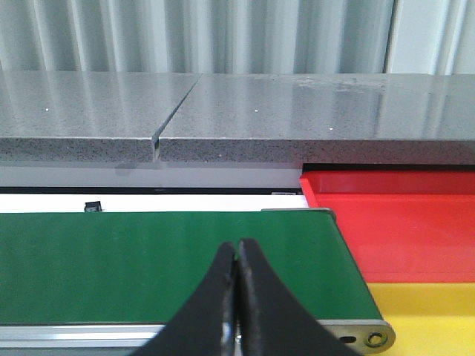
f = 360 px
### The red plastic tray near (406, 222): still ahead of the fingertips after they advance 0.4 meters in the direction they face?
No.

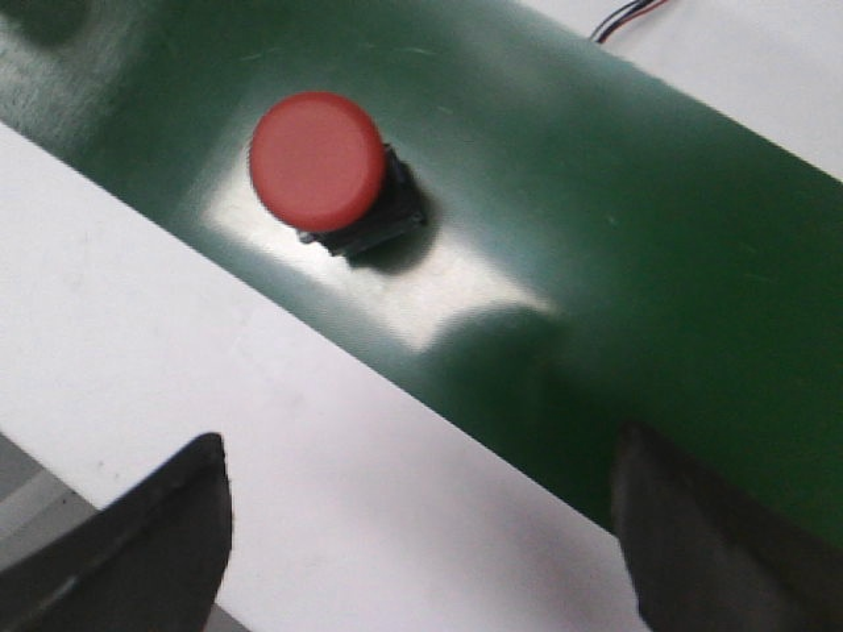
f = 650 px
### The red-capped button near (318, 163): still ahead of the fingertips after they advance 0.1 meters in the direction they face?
No.

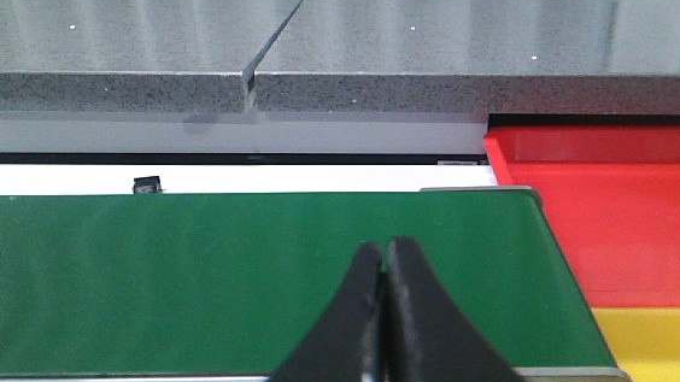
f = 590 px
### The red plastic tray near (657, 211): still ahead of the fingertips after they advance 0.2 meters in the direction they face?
Yes.

